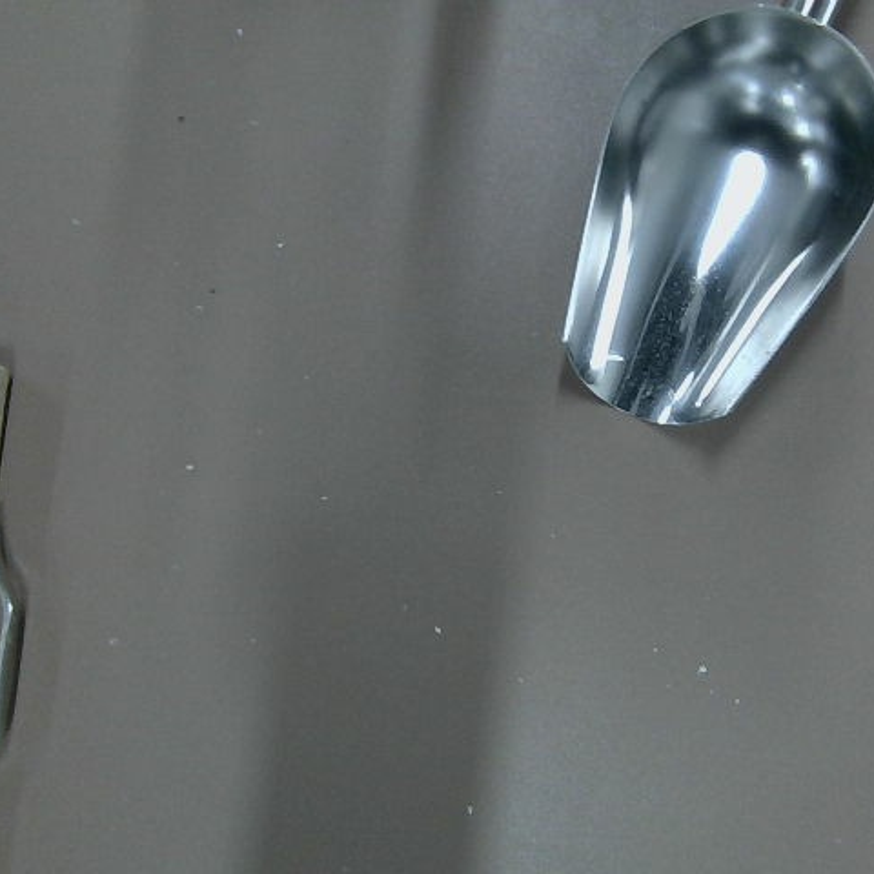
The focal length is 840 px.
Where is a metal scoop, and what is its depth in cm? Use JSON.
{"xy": [740, 177], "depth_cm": 30.0}
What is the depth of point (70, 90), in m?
0.343
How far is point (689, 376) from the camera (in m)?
0.305
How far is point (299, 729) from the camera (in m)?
0.321
